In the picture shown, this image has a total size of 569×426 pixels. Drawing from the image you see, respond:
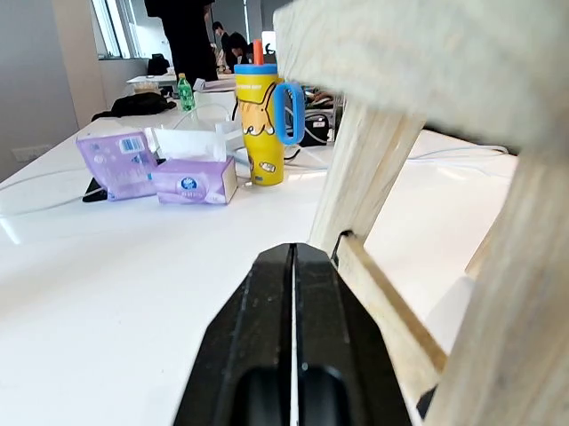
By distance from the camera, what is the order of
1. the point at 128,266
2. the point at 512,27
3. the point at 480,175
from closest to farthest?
the point at 512,27 → the point at 128,266 → the point at 480,175

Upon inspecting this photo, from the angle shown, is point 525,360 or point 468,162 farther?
point 468,162

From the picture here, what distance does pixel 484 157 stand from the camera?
0.638m

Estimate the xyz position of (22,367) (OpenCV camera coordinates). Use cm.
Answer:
(-21.9, 11.0, 21.5)

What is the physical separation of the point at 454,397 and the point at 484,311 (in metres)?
0.028

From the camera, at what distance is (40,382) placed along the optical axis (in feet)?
0.672

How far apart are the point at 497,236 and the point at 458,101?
34 mm

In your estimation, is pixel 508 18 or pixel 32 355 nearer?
pixel 508 18

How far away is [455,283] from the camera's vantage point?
29.1cm

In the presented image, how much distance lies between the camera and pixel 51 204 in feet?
1.545

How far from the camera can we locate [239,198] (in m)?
0.487

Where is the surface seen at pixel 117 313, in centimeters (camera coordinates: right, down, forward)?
(-16.8, 7.9, 26.3)

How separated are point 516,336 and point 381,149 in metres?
0.105

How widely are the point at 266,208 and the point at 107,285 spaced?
0.243 meters

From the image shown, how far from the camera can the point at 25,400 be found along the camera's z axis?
0.633 ft

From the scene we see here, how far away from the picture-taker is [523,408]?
2.49 inches

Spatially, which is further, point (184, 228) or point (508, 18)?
point (184, 228)

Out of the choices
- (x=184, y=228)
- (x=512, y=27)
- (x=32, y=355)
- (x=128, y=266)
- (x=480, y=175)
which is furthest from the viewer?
(x=480, y=175)

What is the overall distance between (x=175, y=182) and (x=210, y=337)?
43.4cm

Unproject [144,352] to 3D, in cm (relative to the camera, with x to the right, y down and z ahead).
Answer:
(-12.3, 10.1, 22.8)

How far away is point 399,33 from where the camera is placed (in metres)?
0.073

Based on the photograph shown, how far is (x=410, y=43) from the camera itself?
0.234 ft

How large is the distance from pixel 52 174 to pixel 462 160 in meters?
0.928
